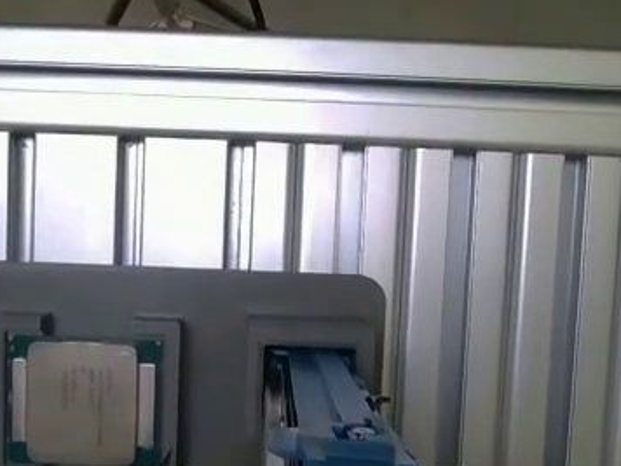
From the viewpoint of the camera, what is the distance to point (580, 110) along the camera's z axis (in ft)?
0.846

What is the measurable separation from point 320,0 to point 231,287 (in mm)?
882

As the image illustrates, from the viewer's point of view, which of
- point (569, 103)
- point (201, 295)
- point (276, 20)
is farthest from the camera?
point (276, 20)

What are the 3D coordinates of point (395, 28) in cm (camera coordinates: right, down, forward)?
(12.4, -30.2, 104.8)

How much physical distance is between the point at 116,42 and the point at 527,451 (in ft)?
0.691

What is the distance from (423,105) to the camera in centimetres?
25.2

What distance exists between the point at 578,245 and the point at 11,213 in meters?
0.206

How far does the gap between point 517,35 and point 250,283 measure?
37.02 inches

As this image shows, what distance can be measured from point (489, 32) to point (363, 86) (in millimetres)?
880

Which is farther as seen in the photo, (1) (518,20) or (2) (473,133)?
(1) (518,20)

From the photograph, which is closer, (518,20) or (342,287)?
(342,287)

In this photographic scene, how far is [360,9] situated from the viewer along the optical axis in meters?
1.044

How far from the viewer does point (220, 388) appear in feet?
0.776

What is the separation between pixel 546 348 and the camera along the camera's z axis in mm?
254

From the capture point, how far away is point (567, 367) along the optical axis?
0.254 meters

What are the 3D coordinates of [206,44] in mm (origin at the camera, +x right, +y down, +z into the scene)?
(-37, -67, 245)

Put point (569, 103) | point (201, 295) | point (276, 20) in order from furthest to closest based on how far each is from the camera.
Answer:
point (276, 20), point (569, 103), point (201, 295)

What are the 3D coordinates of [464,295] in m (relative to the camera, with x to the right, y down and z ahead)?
(0.056, 0.023, 0.253)

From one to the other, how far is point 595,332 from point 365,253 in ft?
0.294

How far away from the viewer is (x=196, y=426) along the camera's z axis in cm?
23.5

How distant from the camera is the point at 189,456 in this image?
23.5 centimetres

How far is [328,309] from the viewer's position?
9.45 inches
